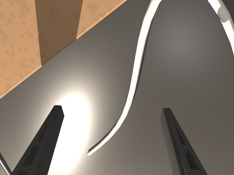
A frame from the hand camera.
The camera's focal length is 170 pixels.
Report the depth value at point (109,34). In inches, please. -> Close to 3.9 inches.
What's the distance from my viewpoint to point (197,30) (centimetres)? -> That's 9.7 centimetres.
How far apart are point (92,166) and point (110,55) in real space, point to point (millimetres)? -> Looks like 195 millimetres.
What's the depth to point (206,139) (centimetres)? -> Maybe 18.3 centimetres.
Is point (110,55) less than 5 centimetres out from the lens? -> no
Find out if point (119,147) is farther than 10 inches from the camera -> no
